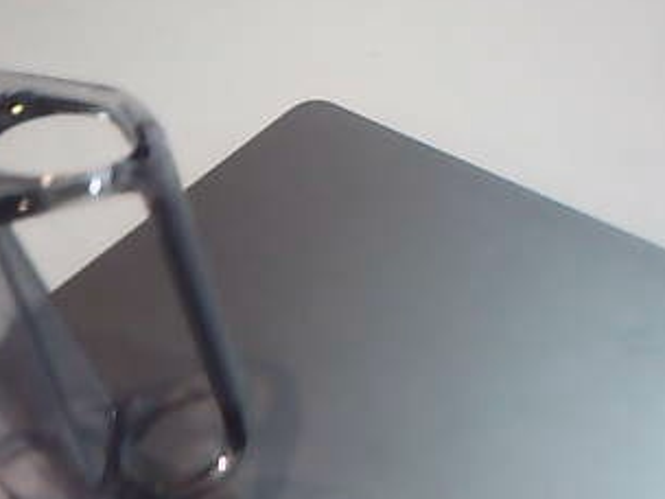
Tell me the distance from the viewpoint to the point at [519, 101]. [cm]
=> 31.2 cm.
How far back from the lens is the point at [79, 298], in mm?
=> 261 mm.
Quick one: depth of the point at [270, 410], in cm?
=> 22.1 cm.
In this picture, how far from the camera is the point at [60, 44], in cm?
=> 40.5 cm.
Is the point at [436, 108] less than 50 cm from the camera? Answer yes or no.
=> Yes.
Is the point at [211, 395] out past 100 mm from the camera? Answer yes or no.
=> Yes.
